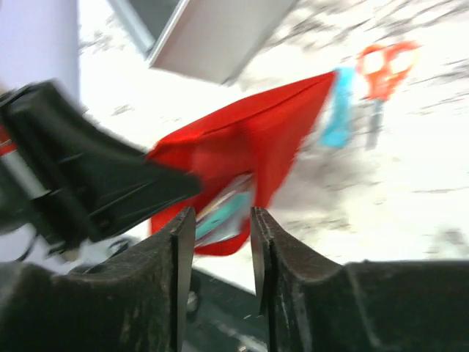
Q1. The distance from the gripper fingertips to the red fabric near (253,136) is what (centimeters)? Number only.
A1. 4.8

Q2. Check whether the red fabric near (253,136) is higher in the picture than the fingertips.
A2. yes

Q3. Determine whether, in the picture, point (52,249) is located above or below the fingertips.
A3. below

